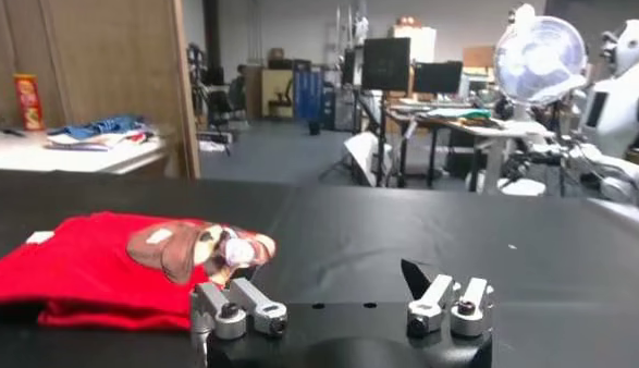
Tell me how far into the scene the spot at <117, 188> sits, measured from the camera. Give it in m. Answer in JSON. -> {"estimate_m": 0.707}
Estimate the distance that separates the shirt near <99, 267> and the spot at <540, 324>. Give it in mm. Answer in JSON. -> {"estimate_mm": 451}
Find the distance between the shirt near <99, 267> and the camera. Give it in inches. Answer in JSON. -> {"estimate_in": 14.4}
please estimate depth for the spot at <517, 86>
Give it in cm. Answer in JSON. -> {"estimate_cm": 148.6}
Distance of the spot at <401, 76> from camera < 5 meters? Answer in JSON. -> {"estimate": true}
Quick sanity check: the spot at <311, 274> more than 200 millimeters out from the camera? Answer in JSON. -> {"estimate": true}
